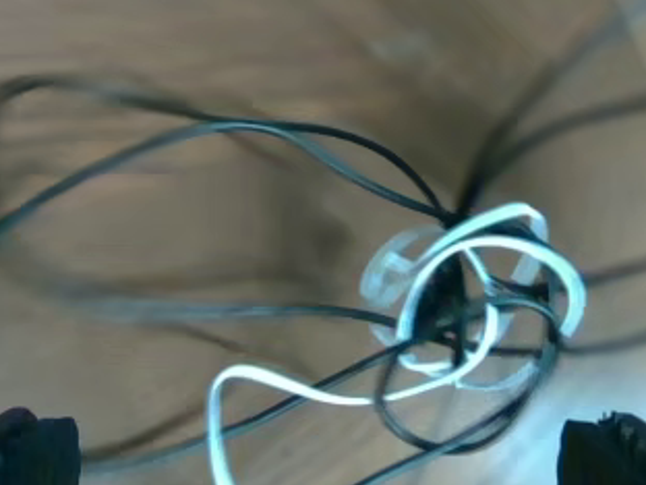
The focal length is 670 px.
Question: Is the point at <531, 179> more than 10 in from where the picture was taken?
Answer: yes

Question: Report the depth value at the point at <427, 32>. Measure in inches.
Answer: roughly 21.1 in

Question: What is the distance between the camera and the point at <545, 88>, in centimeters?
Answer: roughly 65.1 cm

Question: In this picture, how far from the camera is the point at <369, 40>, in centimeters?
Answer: roughly 48.0 cm

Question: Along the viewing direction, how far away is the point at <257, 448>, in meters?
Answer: roughly 0.323 m

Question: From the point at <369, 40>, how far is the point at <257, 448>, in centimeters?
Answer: roughly 29.7 cm

